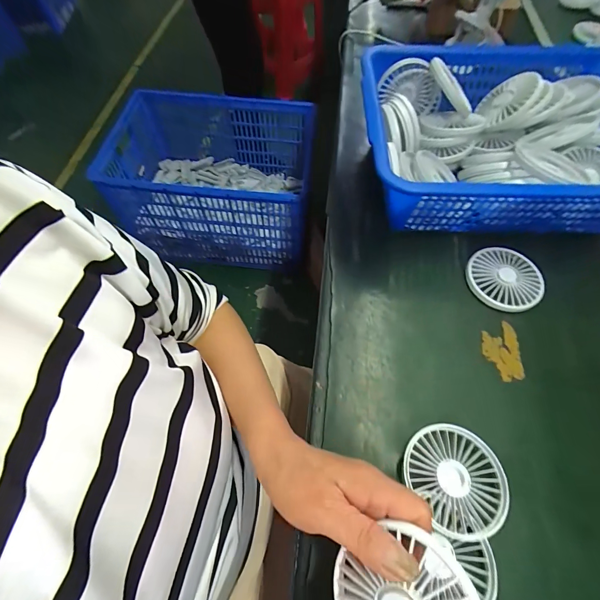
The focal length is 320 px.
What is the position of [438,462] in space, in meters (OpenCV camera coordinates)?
(0.128, 0.150, 0.298)

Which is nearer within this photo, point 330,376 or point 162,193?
point 330,376

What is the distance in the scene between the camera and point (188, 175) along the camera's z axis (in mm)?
1242

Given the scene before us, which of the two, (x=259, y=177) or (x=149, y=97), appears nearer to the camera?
(x=149, y=97)

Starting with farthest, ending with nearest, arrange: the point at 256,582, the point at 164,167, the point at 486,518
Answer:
the point at 164,167 > the point at 256,582 > the point at 486,518

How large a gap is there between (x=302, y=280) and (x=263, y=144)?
0.537 m

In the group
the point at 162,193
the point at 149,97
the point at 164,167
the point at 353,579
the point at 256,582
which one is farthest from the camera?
the point at 164,167

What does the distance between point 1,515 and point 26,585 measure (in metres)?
0.033

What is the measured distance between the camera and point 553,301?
0.385 m

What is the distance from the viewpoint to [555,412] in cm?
33.8

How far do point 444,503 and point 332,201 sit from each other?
0.376m

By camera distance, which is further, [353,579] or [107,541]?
[353,579]

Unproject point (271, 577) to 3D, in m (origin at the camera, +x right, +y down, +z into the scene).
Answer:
(-0.038, 0.372, 0.432)

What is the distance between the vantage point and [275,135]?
1.171m

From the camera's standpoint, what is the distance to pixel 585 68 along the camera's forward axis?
0.478 metres

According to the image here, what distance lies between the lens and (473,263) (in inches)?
16.09

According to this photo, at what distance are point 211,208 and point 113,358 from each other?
0.849m

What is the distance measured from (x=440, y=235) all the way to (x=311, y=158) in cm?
98.1

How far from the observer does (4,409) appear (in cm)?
14.6

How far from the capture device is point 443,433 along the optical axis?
0.313m

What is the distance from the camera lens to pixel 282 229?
106.5cm

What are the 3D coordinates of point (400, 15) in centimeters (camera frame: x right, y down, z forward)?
(24.2, -68.3, 77.3)

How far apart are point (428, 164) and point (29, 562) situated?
0.552 metres
